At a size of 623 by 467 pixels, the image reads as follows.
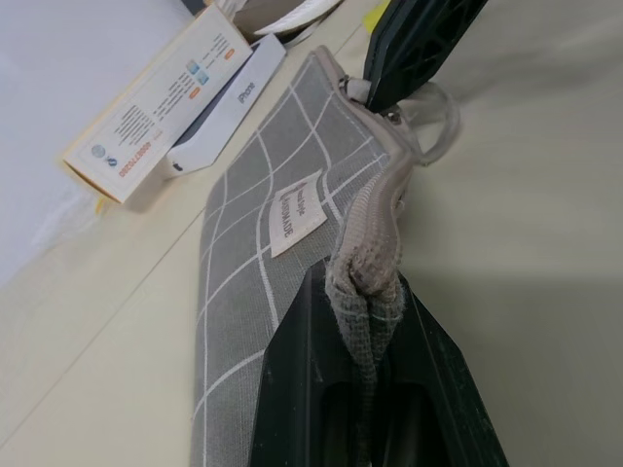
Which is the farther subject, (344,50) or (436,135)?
(344,50)

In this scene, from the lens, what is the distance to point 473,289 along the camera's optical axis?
111 millimetres

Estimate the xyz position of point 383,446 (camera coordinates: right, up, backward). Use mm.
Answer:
(12, -34, -62)

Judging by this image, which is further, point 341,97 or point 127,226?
point 127,226

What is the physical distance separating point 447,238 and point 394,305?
70 millimetres

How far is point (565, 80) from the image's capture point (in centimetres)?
14.5

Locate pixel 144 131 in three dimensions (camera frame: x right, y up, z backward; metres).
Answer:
(-0.152, 0.096, -0.350)

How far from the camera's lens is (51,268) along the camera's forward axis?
47.3 centimetres

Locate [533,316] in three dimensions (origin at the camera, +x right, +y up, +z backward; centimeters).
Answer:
(5.7, -2.0, -9.7)

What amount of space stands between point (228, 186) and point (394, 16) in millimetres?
133

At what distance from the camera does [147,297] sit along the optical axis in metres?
0.256

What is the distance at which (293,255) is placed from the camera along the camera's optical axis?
0.127m

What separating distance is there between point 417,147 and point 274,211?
0.070 meters

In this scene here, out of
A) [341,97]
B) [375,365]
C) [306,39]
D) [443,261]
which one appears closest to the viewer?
[375,365]

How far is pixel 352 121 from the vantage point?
15.3cm

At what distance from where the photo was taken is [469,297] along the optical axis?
110 millimetres

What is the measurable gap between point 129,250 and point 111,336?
4.24 inches

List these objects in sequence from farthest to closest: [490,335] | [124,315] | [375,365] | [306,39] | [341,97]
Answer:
1. [306,39]
2. [124,315]
3. [341,97]
4. [490,335]
5. [375,365]

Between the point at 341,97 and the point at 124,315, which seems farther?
the point at 124,315

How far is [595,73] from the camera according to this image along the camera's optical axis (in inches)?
5.42

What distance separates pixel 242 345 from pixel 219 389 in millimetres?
15

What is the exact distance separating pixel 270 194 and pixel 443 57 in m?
0.095

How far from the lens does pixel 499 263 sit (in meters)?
0.112
